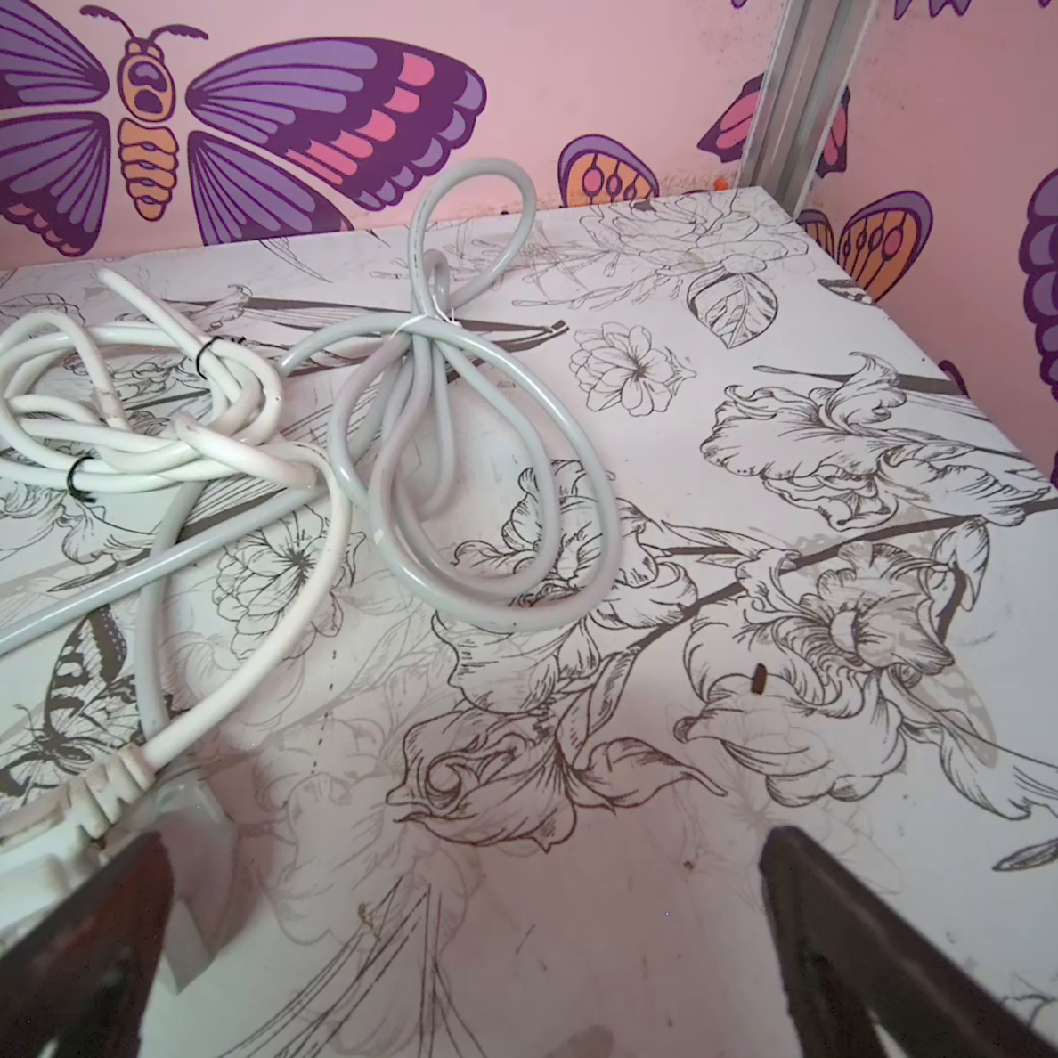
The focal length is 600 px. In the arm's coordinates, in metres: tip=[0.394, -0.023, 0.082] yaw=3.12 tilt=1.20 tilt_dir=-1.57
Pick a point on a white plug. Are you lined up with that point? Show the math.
White plug: pixel (58, 812)
Where the gripper would land, going straight down: (481, 959)
Error right in the image ≈ -0.103 m
Error up in the image ≈ 0.023 m
Image right, in the arm's axes = (cos(yaw), sin(yaw)) = (cos(3.12), sin(3.12)) = (-1.000, 0.022)
Image up, in the arm's axes = (-sin(yaw), cos(yaw)) = (-0.022, -1.000)
Move = error right · image right + error up · image up = -0.103 · (-1.000, 0.022) + 0.023 · (-0.022, -1.000) = (0.102, -0.025) m
Goal = tip + move = (0.394, -0.023) + (0.102, -0.025) = (0.496, -0.048) m
Distance to move = √(0.102² + (-0.025)²) = 0.105 m
Lined up (within 0.02 m)? 0.105 ≥ 0.02, so no
